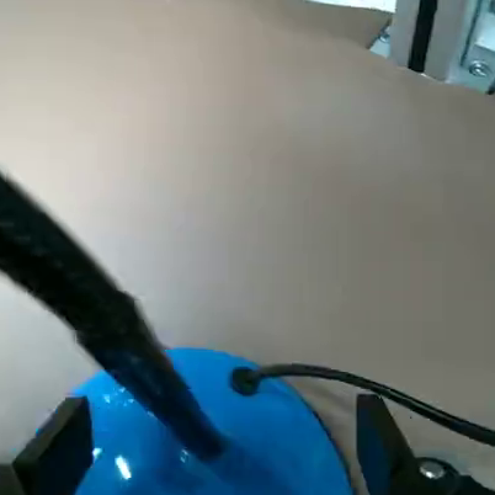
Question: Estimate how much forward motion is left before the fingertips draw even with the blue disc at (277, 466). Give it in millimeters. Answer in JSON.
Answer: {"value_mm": 6}

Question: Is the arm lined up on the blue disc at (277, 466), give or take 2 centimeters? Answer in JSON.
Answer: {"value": false}

